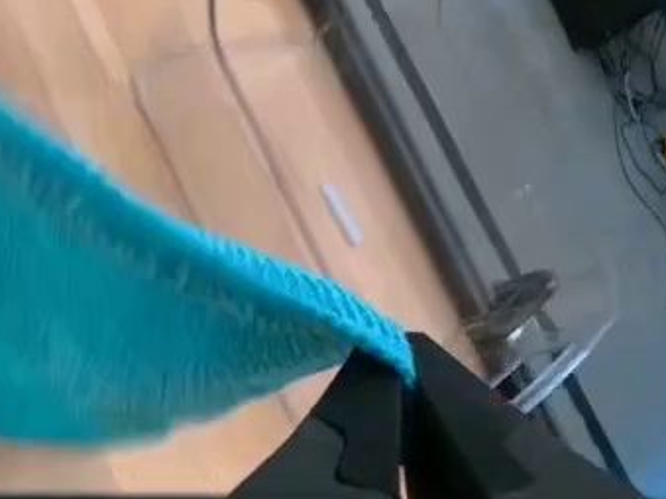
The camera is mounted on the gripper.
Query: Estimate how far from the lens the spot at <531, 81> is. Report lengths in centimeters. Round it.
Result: 237 centimeters
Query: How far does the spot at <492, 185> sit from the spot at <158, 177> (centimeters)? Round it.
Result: 179 centimeters
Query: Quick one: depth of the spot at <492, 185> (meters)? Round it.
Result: 2.00 meters
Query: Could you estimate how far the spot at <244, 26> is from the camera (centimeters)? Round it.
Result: 39 centimeters
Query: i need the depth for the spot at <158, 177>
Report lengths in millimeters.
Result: 322 millimeters
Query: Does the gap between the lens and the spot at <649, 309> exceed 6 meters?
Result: No
